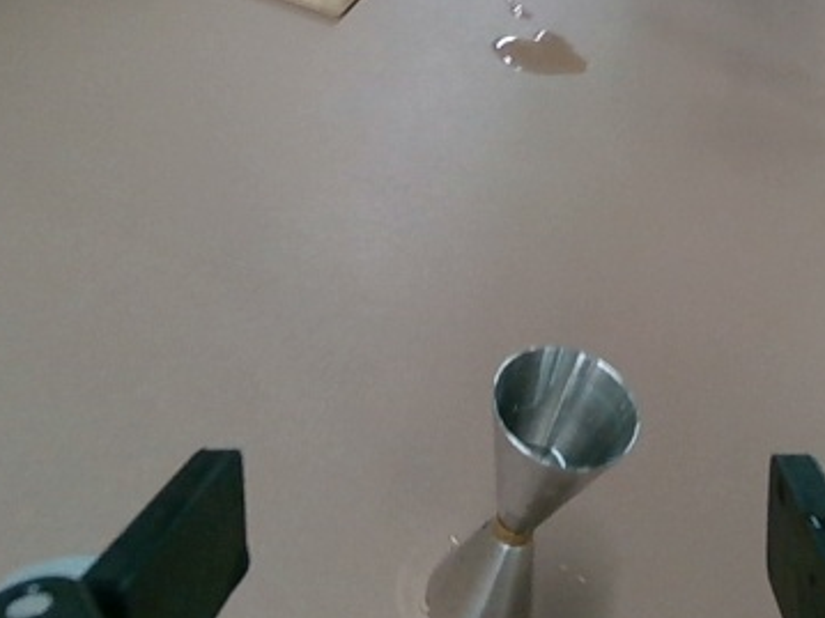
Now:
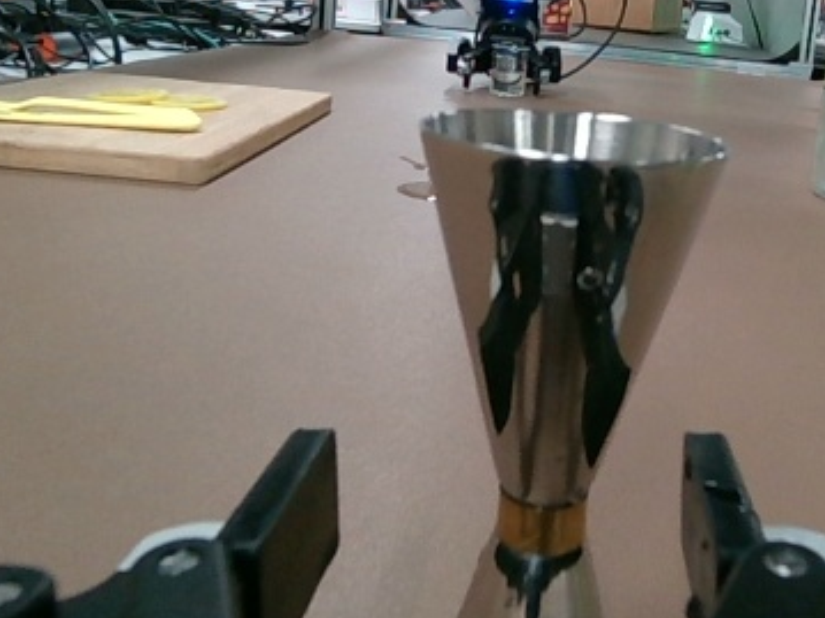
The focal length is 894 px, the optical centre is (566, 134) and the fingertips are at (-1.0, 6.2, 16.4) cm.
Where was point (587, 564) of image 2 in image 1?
[532, 545]
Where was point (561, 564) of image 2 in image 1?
[519, 545]
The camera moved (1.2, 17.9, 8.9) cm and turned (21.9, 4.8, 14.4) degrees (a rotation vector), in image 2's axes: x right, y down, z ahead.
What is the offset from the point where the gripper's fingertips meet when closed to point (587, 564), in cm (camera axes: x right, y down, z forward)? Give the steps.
Match in image 1: (532, 545)
Lens distortion: small
With the camera's turn undone = (532, 545) rotated by (-21.9, -4.8, -14.4) degrees = (623, 1081)
Parallax in y = 1081 − 564 = 517 px
Pixels from centre = 1081 − 134 = 947 px
Depth = (focal length × move down − pixels from centre × move ahead) / parallax = (894 × 17.9 − 947 × 8.9) / 517 = (16002.6 − 8428.3) / 517 = 7574.3 / 517 = 14.7 cm
Right of the camera = (x − centre x) × depth / focal length = (587 − 566) × 14.7 / 894 = 0.3 cm
Down from the camera = (y − centre y) × depth / focal length = (564 − 134) × 14.7 / 894 = 7.1 cm
Offset = (right, down, depth) − fingertips = (0.3, 7.1, 14.7) − (-1.0, 6.2, 16.4) = (1.3, 0.9, -1.7) cm
Would the fingertips close on that exact spot? yes
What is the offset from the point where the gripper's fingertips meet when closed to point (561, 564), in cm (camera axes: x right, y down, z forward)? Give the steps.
Match in image 1: (519, 545)
Lens distortion: small
With the camera's turn undone = (519, 545) rotated by (-21.9, -4.8, -14.4) degrees = (607, 1087)
Parallax in y = 1087 − 564 = 523 px
Pixels from centre = 1087 − 134 = 953 px
Depth = (focal length × move down − pixels from centre × move ahead) / parallax = (894 × 17.9 − 953 × 8.9) / 523 = (16002.6 − 8481.7) / 523 = 7520.9 / 523 = 14.4 cm
Right of the camera = (x − centre x) × depth / focal length = (561 − 566) × 14.4 / 894 = -0.1 cm
Down from the camera = (y − centre y) × depth / focal length = (564 − 134) × 14.4 / 894 = 6.9 cm
Offset = (right, down, depth) − fingertips = (-0.1, 6.9, 14.4) − (-1.0, 6.2, 16.4) = (0.9, 0.7, -2.0) cm
Would the fingertips close on that exact spot? yes
